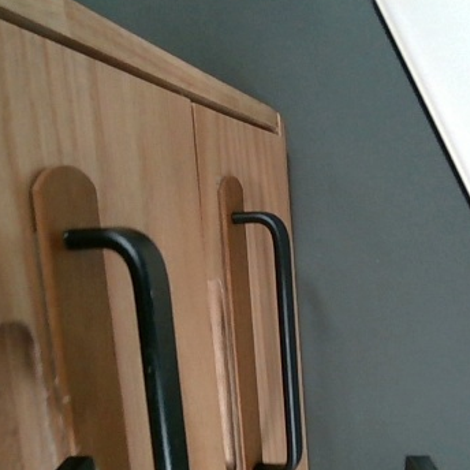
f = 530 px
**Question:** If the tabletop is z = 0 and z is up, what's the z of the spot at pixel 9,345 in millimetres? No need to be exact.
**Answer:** 296 mm.

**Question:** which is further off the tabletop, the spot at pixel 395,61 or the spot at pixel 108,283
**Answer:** The spot at pixel 108,283.

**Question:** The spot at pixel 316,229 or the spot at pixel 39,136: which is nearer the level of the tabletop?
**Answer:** The spot at pixel 316,229.

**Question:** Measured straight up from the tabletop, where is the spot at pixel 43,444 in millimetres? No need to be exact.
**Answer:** 290 mm.

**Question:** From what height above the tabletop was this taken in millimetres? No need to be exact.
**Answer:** 409 mm.

